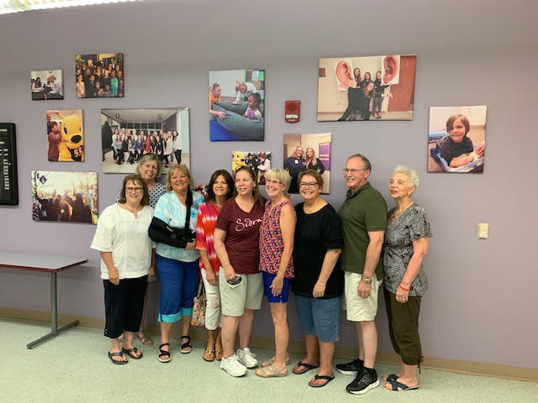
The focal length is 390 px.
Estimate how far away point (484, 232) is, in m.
2.85
